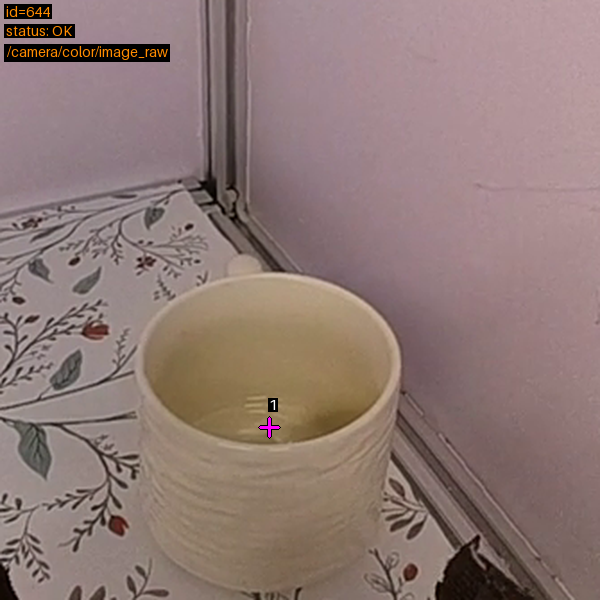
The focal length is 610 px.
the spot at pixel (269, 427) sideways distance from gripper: 21 mm right
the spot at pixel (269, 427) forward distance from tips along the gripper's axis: 157 mm
